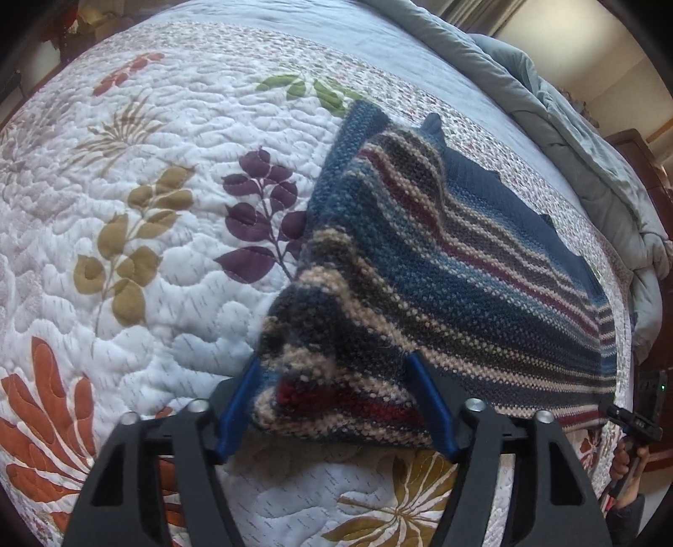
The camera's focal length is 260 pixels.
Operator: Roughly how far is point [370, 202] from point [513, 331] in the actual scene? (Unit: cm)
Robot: 12.7 cm
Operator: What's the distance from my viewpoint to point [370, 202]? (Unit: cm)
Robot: 11.5 cm
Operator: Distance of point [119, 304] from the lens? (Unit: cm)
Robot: 9.1 cm
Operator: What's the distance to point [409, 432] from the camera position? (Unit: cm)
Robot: 10.8 cm
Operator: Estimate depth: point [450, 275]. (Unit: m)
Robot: 0.140 m
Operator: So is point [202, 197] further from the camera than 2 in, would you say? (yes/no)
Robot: Yes
